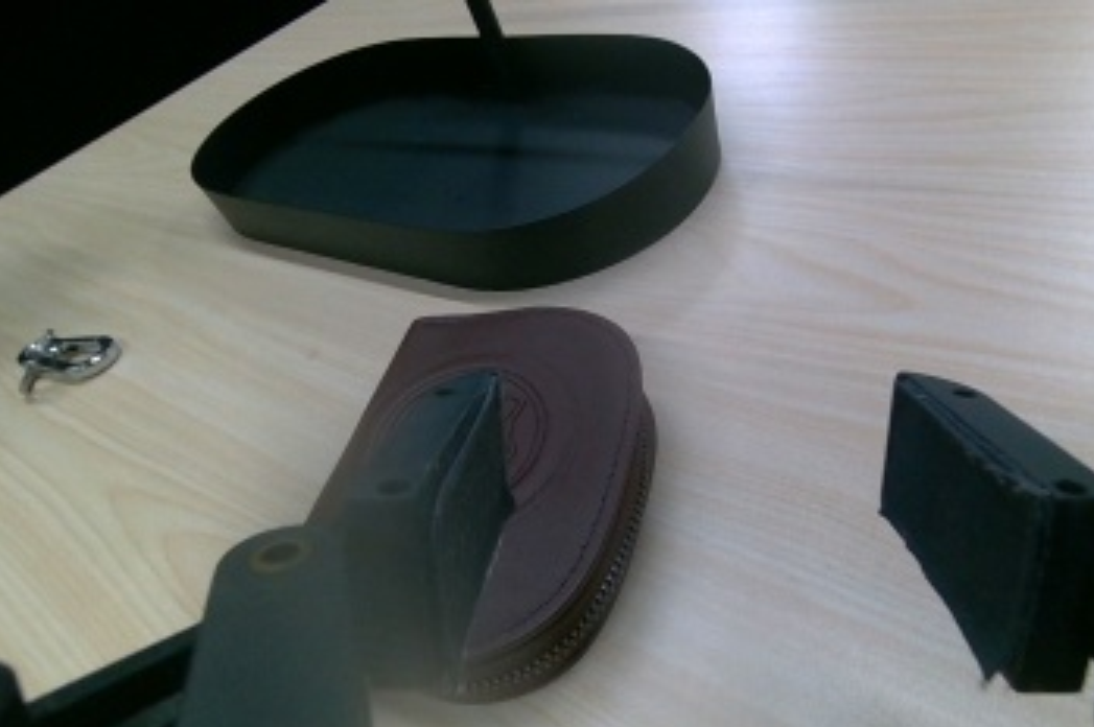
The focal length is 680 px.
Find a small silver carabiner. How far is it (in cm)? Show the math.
Position in the image: (61, 358)
Edge pixels: (20, 366), (118, 342)
Size in pixels = sqrt((118 - 20)**2 + (366 - 342)**2) = 101 px
Actual size ~ 4.5 cm
Depth = focal length * actual size / size in pixels = 680 * 4.5 / 101 = 30.3 cm
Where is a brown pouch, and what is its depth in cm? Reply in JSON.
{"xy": [559, 352], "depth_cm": 19.4}
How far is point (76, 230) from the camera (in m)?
0.411
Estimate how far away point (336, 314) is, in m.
0.282
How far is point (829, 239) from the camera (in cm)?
24.1
